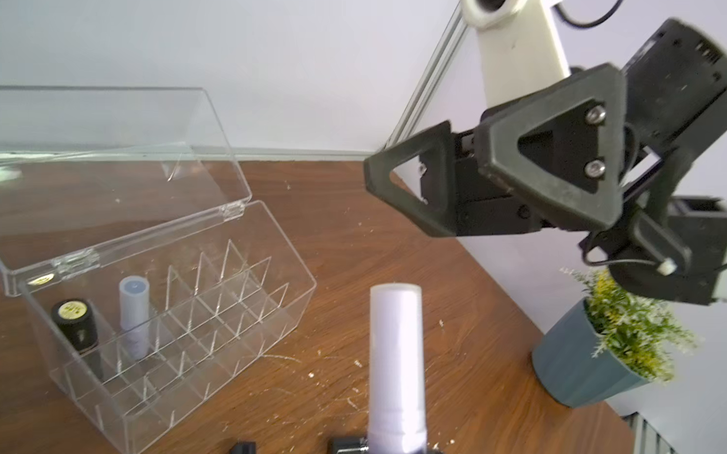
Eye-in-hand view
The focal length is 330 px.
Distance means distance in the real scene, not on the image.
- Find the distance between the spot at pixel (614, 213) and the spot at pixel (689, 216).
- 10.6cm
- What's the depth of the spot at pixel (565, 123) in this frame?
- 15.1cm
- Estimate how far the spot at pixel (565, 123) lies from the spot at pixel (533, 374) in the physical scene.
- 44.8cm
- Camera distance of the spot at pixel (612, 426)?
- 46.4cm
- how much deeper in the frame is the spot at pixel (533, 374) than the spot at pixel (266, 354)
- 14.4cm
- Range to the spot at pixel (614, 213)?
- 14.2cm
